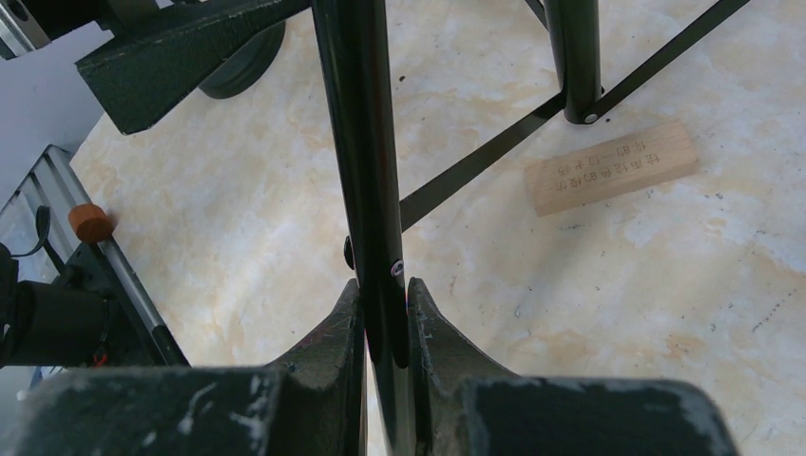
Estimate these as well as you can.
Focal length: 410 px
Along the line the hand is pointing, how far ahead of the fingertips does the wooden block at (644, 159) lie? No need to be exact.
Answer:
Looks like 0.07 m.
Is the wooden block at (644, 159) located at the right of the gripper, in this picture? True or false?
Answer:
true
